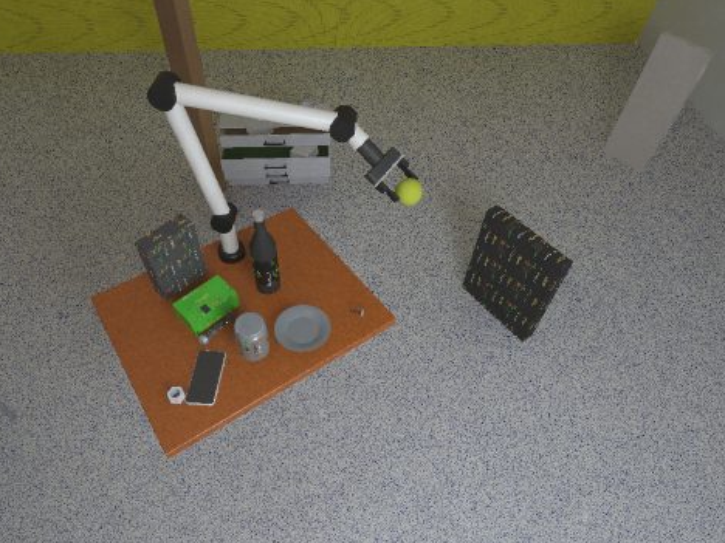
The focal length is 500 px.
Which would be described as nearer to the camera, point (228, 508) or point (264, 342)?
point (264, 342)

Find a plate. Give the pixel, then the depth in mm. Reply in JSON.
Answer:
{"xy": [302, 328], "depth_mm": 1449}

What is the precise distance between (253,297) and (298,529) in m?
0.991

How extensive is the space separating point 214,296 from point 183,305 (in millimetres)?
90

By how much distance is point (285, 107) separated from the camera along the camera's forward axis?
1251mm

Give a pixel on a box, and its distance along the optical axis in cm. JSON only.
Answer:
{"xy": [206, 305], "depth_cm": 141.5}

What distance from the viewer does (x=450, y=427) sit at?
220.8 cm

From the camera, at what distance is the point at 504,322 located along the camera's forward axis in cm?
256.1

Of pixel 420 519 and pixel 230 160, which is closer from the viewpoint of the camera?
pixel 420 519

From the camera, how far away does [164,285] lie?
4.759ft

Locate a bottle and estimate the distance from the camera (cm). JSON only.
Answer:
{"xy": [264, 257], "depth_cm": 140.1}

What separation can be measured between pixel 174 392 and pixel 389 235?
6.095 ft

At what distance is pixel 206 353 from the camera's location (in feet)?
4.506

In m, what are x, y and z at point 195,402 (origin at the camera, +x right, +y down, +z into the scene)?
(-0.432, 0.341, 1.277)

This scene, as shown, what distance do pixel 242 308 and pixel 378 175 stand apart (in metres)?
0.564

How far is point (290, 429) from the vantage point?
2.158m

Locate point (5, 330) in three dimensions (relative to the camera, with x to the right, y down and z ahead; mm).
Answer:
(-1771, 291, 2396)

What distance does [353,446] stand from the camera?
2.127m

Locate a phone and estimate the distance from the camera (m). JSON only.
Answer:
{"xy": [205, 378], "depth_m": 1.324}

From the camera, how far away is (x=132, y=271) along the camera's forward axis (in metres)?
2.681

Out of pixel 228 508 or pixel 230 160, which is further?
pixel 230 160
